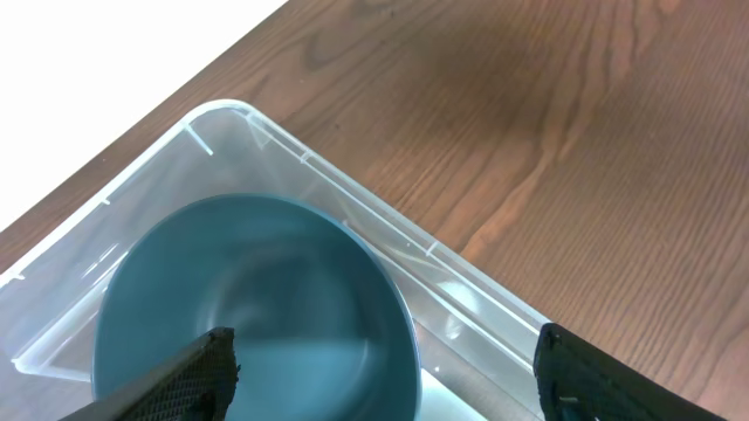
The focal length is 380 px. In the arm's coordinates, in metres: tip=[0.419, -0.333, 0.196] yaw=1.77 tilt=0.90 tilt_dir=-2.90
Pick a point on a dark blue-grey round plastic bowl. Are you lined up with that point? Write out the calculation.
Dark blue-grey round plastic bowl: at (248, 264)
Going straight down, the gripper lands at: (389, 375)
Gap right in the picture ≈ -0.083 m
Gap up in the picture ≈ 0.058 m
Picture right, in the arm's axes = (cos(yaw), sin(yaw)) = (cos(1.77), sin(1.77)) = (-0.198, 0.980)
Picture up, in the arm's axes = (-sin(yaw), cos(yaw)) = (-0.980, -0.198)
Move = gap right · picture right + gap up · picture up = -0.083 · (-0.198, 0.980) + 0.058 · (-0.980, -0.198) = (-0.040, -0.093) m
Goal = tip + move = (0.419, -0.333) + (-0.040, -0.093) = (0.379, -0.426) m
Distance to move = √((-0.040)² + (-0.093)²) = 0.101 m
Lined up (within 0.02 m)? 0.101 ≥ 0.02, so no
